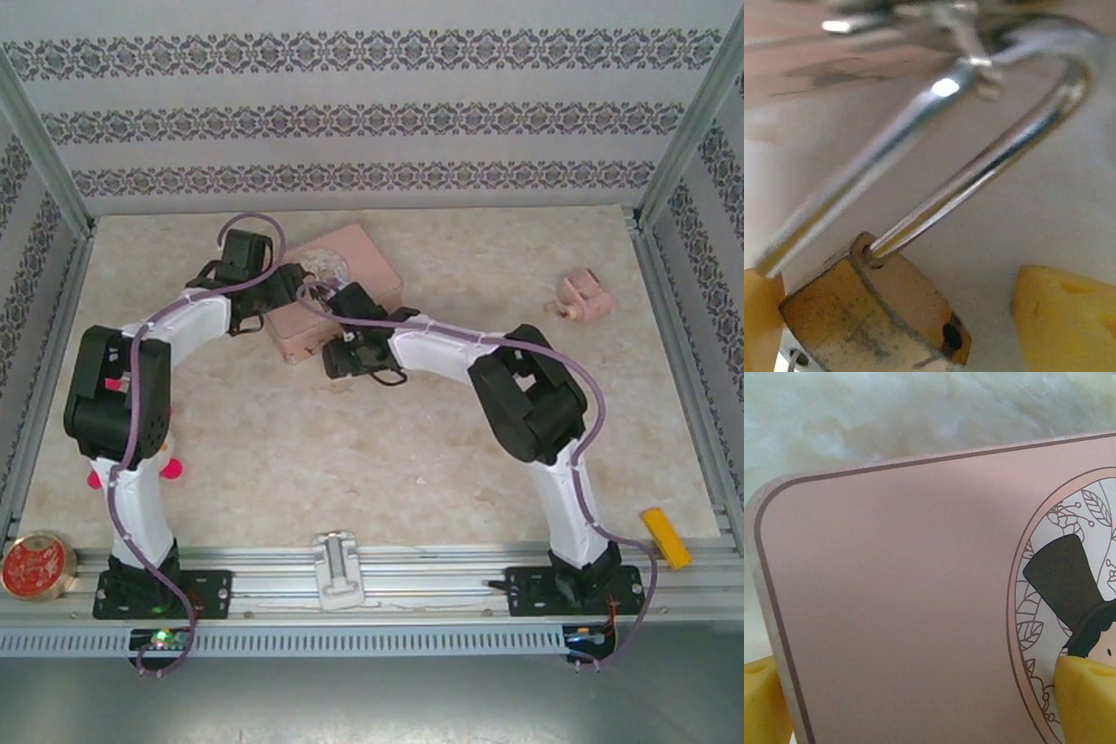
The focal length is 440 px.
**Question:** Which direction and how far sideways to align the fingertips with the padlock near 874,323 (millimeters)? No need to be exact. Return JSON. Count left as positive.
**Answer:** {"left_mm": 6}

